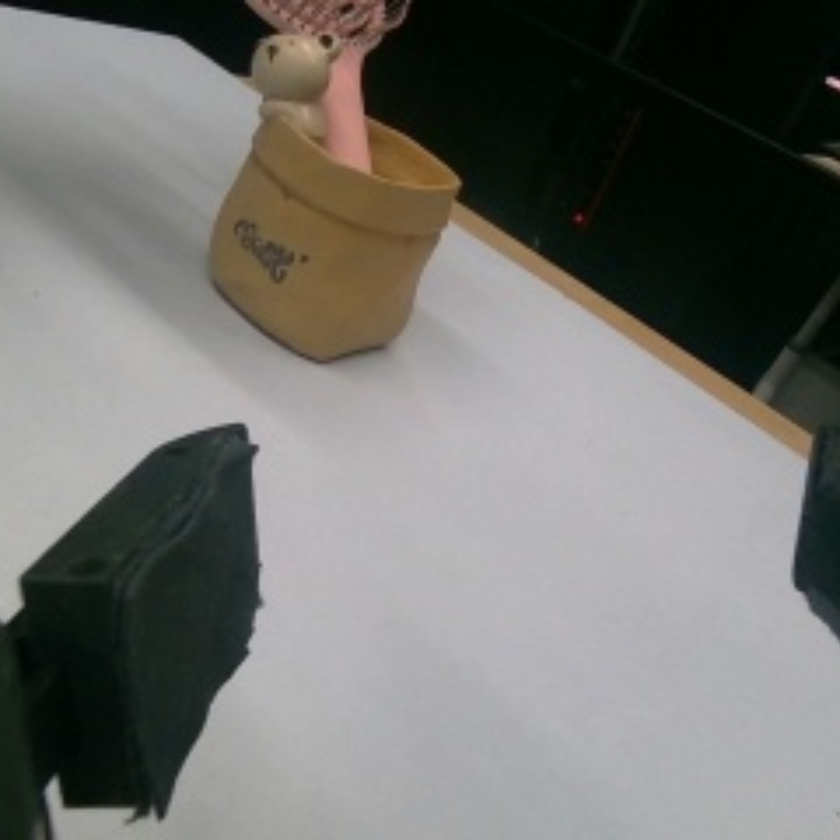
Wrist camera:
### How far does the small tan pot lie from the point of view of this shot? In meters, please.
0.267 m.

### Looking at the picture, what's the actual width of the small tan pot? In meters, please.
0.076 m.

